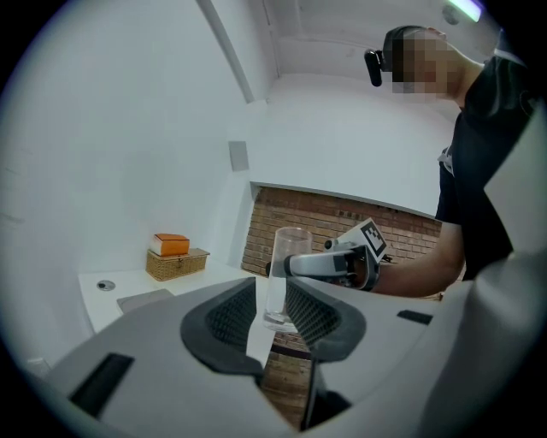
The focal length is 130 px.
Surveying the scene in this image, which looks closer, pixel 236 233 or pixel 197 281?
pixel 197 281

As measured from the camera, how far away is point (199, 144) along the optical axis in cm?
60.8

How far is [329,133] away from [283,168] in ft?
1.68

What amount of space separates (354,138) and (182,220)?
4.483 feet

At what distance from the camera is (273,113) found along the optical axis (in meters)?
1.04

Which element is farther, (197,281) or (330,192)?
(330,192)

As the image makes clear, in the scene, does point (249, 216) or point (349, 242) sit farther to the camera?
point (249, 216)

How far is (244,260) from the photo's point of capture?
1.05 meters

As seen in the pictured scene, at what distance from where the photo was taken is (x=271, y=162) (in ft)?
3.16

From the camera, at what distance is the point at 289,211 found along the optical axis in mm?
1042

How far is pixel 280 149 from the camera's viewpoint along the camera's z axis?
96.5cm

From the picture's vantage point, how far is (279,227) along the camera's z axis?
103.8 centimetres

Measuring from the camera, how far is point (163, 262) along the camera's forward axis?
1.332 feet

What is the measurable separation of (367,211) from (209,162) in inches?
47.55

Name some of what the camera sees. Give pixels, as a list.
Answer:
- cup (279, 295)

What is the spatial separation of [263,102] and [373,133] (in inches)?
39.42

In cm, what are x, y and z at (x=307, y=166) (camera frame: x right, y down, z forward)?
(25.1, -39.2, 90.6)

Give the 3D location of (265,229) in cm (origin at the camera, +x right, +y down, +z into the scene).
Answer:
(-6.8, 9.0, 105.8)
